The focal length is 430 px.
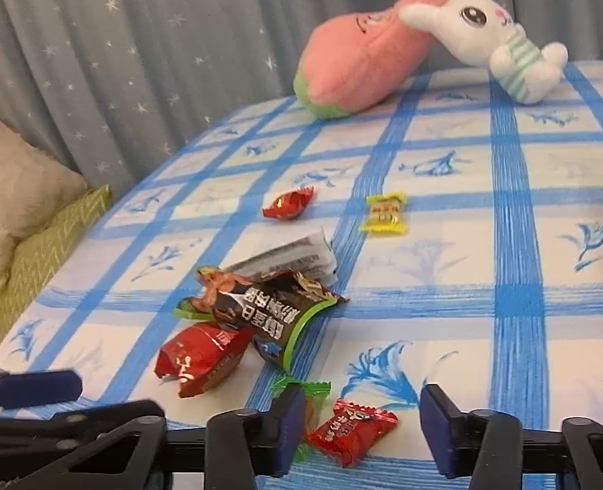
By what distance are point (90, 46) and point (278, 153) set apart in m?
0.750

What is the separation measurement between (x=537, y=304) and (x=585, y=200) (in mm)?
115

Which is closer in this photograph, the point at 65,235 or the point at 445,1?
the point at 445,1

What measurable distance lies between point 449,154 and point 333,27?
258mm

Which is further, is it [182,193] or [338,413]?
[182,193]

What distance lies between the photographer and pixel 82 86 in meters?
0.987

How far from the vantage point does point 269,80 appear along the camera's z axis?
0.806 meters

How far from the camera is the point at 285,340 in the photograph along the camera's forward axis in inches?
8.34

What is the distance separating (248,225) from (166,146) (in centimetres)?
68.7

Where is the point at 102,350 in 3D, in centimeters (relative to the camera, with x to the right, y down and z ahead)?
(-15.3, 7.6, 30.2)

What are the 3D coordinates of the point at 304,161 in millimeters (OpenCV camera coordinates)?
(2, -89, 463)

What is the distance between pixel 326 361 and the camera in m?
0.226

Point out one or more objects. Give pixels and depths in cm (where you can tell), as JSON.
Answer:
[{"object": "green-wrapped candy", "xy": [311, 392]}, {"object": "red packet", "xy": [202, 359], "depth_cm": 21.3}, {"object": "small red candy", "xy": [351, 431], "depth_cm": 16.5}]

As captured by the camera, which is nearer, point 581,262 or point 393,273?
point 581,262

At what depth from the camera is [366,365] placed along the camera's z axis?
0.215m

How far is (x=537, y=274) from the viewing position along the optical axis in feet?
0.736

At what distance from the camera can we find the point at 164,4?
0.778 metres

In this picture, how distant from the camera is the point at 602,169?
28.7 cm
